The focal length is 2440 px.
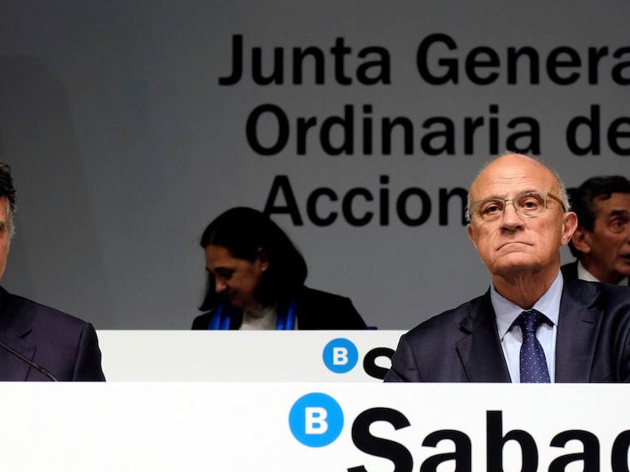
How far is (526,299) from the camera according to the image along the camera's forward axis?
184 inches

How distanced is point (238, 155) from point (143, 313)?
849 mm

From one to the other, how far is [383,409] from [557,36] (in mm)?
7948

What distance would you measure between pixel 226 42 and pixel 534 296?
21.3 ft

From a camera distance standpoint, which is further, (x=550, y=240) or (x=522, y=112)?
(x=522, y=112)

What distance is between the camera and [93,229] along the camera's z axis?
438 inches

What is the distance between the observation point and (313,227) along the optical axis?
1084 centimetres

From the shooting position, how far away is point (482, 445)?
10.1 ft

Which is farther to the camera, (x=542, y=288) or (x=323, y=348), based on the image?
(x=323, y=348)

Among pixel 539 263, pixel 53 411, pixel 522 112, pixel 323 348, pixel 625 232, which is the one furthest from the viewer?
pixel 522 112

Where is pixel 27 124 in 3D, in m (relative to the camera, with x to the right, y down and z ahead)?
(-1.31, -0.51, 11.15)

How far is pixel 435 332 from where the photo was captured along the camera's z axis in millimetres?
4710

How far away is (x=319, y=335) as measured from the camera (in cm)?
641

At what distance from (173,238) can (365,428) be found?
26.2 feet

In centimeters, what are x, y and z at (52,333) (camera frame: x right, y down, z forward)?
(-50, 19, 465)

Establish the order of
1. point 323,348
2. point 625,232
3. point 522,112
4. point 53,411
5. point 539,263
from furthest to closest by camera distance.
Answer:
1. point 522,112
2. point 625,232
3. point 323,348
4. point 539,263
5. point 53,411

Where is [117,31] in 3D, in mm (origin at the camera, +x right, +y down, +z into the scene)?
(-899, -936, 11123)

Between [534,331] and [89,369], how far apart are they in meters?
0.87

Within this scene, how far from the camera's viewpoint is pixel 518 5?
1097cm

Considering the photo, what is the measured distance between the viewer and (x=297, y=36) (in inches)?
431

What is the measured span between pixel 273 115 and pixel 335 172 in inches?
15.3

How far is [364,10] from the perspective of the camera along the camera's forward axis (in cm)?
1101
